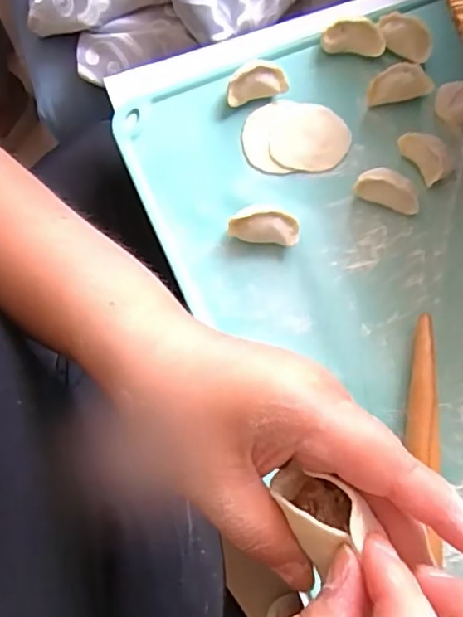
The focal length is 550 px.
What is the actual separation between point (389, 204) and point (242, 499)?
33.3cm

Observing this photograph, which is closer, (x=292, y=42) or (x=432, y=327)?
(x=432, y=327)

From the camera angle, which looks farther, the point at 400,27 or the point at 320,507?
the point at 400,27

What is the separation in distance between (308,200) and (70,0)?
17.08 inches

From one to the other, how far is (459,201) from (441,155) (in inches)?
1.59

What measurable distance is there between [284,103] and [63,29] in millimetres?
355

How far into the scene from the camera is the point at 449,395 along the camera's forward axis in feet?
1.361

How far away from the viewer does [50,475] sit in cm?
21.4

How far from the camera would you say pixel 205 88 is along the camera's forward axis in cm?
49.2

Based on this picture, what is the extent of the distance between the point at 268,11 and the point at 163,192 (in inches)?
11.74

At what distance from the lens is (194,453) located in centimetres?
18.1

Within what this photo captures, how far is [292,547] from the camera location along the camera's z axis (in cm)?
18.9

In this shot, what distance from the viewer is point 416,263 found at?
44.8 centimetres

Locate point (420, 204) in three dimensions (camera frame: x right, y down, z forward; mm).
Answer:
(153, -84, 460)

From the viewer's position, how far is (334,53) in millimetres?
505

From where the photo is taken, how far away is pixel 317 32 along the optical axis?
51.5 centimetres

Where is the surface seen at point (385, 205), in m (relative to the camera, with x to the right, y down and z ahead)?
(0.125, -0.083, 0.458)

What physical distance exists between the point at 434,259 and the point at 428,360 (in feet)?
0.293

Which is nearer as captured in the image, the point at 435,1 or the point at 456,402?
the point at 456,402

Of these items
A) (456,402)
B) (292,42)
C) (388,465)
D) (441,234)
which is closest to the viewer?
(388,465)

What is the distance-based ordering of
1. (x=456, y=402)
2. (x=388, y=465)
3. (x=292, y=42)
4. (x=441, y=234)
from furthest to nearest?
(x=292, y=42) → (x=441, y=234) → (x=456, y=402) → (x=388, y=465)

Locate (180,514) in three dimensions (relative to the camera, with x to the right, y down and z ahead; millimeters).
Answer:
(-32, 130, 343)

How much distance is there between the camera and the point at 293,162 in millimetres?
472
